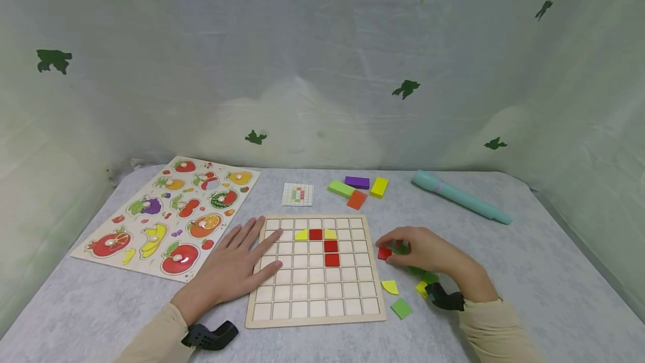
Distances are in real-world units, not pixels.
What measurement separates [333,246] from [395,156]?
1.045 feet

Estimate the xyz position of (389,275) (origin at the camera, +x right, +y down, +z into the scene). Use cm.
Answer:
(10.6, 19.2, 44.3)

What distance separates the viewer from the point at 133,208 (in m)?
0.495

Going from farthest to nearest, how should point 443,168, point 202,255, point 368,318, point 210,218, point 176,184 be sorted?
point 443,168, point 176,184, point 210,218, point 202,255, point 368,318

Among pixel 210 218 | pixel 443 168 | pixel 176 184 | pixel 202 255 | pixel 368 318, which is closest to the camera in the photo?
pixel 368 318

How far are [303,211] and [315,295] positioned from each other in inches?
7.50

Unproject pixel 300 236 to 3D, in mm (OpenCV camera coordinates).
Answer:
(-62, 121, 481)

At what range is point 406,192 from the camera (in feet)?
1.976

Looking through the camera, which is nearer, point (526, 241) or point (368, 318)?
point (368, 318)

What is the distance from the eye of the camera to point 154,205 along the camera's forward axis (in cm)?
50.2

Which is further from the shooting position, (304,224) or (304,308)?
(304,224)

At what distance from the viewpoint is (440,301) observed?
37.9cm

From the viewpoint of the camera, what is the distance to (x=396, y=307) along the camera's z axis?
0.402m

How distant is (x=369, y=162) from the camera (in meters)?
0.656

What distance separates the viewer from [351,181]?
596mm

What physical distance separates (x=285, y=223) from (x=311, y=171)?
17.7cm

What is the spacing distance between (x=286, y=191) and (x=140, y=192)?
31.2 centimetres

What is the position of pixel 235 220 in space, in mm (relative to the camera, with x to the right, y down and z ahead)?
(-198, 89, 496)

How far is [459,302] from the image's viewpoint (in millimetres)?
361

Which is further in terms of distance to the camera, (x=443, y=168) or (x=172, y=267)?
(x=443, y=168)

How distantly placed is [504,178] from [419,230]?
41.9 centimetres

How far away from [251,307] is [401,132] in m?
0.494

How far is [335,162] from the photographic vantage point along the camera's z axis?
64.7 centimetres
